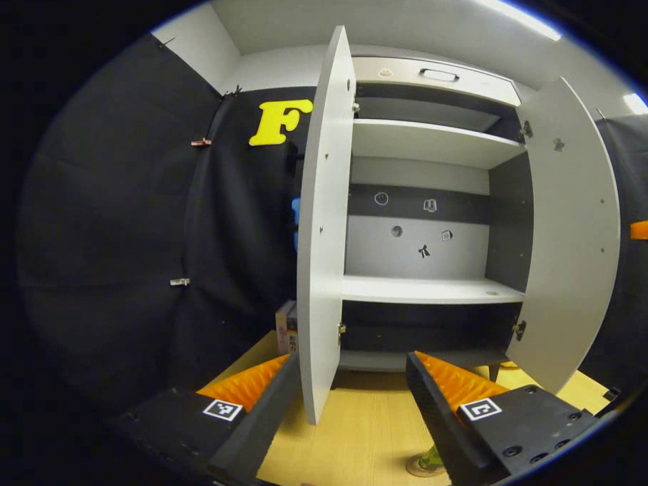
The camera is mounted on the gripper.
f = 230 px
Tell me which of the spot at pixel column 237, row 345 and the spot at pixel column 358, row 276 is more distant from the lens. The spot at pixel column 237, row 345.
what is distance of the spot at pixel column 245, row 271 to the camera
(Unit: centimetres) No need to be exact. Approximately 100cm.
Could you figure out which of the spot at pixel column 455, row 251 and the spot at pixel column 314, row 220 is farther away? The spot at pixel column 455, row 251.
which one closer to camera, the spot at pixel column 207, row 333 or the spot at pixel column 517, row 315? The spot at pixel column 517, row 315.
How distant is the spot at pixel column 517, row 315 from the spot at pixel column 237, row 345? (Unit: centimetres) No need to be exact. Approximately 120cm.
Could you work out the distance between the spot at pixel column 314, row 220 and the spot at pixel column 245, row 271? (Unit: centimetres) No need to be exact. Approximately 85cm.
